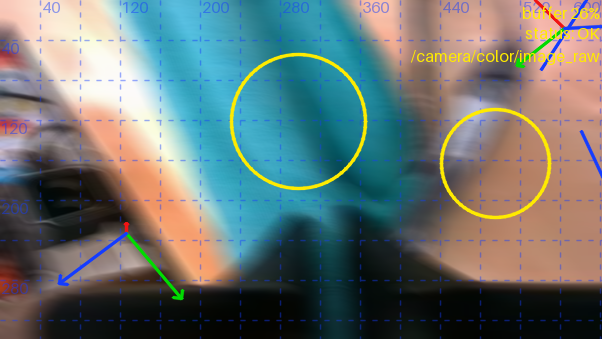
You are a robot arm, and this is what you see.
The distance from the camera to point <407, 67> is 11.2cm.
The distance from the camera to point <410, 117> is 11.0cm.
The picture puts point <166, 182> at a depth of 19.4cm.
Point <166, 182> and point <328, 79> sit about 12.9cm from each other.
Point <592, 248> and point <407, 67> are 8.1cm apart.
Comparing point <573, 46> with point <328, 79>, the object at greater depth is point <328, 79>.
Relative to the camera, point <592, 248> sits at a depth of 9.1cm.
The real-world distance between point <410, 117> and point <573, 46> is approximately 4.8cm.
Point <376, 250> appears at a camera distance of 7.2cm.
